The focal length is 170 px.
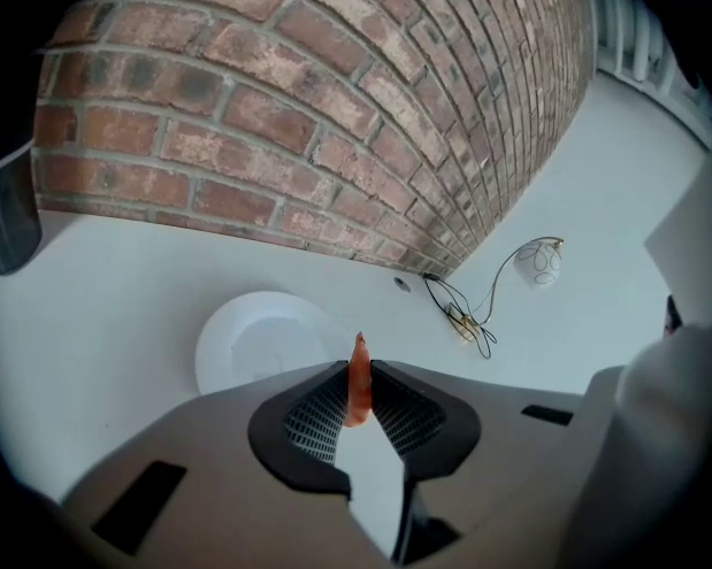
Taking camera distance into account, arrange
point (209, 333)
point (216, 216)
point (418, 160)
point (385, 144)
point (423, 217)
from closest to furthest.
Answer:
point (209, 333) → point (216, 216) → point (385, 144) → point (418, 160) → point (423, 217)

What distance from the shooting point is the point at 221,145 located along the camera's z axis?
133 mm

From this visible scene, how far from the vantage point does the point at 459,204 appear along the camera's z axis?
1.410 ft

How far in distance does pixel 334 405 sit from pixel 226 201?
0.256 meters

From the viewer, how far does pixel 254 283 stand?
199mm

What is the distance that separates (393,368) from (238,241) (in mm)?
262

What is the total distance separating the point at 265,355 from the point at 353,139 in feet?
0.943

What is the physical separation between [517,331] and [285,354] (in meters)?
0.989

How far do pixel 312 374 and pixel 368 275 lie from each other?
31.7cm

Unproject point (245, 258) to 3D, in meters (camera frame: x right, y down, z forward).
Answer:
(-0.153, -0.036, 0.215)

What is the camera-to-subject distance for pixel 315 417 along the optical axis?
73 mm

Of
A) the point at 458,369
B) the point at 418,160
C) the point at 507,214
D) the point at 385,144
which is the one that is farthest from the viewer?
the point at 507,214

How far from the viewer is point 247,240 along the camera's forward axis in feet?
0.784

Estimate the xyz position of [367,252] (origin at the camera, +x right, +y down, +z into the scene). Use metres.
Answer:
(0.027, -0.077, 0.406)

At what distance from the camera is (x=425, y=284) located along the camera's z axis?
60.7 centimetres

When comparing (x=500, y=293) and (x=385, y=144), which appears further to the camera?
(x=500, y=293)

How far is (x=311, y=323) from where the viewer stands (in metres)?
0.204

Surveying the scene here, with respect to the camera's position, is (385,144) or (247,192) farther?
(385,144)

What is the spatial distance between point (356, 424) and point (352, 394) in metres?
0.029

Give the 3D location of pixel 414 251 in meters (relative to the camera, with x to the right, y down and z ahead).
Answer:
(0.179, -0.102, 0.508)

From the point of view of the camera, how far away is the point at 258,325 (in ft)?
0.539

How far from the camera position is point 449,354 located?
1.153ft

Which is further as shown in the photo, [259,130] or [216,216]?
[216,216]
